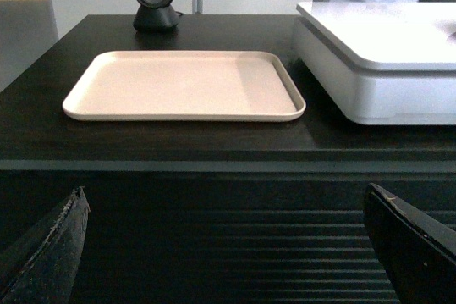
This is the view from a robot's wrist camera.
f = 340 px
Query: How far would my fingertips travel in a straight line to get to the checkout at pixel [194, 243], in centimetres? A rough figure will do.
Result: 35cm away.
Query: In gripper-forward terms, how far away is the beige tray at pixel [185, 85] from the tips, in centimetres? A rough figure will do.
Result: About 38cm, forward only.
Query: To get my fingers lined up with the beige tray at pixel [185, 85], which way and how far do I move sideways, in centimetres? A rough figure will do.
Result: For the beige tray at pixel [185, 85]: 2cm left.
